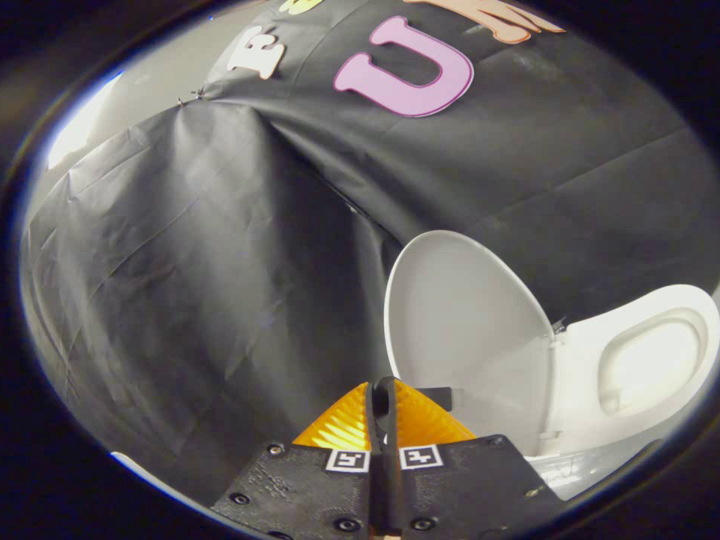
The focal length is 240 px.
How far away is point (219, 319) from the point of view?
0.398m

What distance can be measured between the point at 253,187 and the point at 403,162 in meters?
0.329

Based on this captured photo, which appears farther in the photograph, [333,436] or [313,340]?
[313,340]

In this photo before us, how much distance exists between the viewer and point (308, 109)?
436 mm

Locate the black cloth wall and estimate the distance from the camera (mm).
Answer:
[199, 286], 411 mm

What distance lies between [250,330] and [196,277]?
6.83 inches

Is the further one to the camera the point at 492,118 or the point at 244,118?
the point at 244,118

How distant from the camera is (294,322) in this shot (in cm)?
42.8

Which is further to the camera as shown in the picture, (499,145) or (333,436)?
(499,145)

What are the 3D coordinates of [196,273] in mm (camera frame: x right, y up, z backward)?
(-345, -5, -418)

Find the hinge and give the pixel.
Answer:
(558,328)

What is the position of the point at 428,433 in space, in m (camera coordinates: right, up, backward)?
(0.027, -0.082, -0.078)

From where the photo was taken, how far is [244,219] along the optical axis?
0.454 metres

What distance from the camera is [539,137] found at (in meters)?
0.272

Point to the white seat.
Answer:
(651, 361)

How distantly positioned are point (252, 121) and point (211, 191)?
0.819 ft

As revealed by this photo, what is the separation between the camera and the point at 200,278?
1.365ft

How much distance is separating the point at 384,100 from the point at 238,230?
0.429m

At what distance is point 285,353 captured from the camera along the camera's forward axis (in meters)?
0.401

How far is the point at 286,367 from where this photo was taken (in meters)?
0.393
